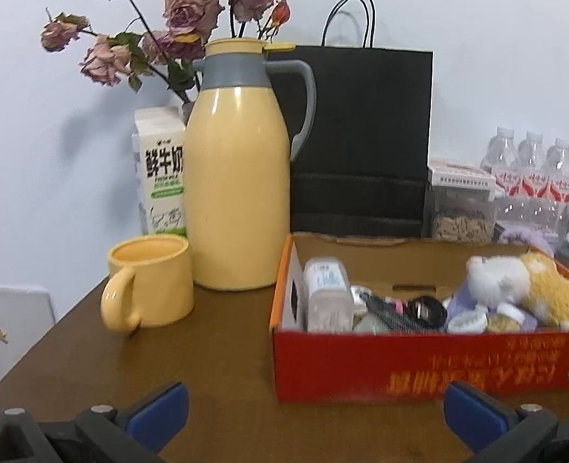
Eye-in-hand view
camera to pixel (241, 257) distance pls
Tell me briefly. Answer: Roughly 495 millimeters from the viewpoint.
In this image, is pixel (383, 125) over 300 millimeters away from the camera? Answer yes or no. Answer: yes
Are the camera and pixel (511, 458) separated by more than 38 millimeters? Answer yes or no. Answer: yes
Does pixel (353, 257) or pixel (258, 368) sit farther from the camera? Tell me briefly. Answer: My answer is pixel (353, 257).
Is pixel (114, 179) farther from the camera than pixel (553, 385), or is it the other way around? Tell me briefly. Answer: Pixel (114, 179) is further.
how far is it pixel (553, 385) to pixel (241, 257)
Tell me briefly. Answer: 377 millimeters or so.
